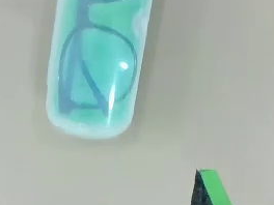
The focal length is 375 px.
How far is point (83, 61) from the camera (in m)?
0.243
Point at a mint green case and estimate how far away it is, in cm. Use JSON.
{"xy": [103, 59], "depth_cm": 24.2}
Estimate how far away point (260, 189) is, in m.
0.298
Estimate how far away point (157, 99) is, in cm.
27.6
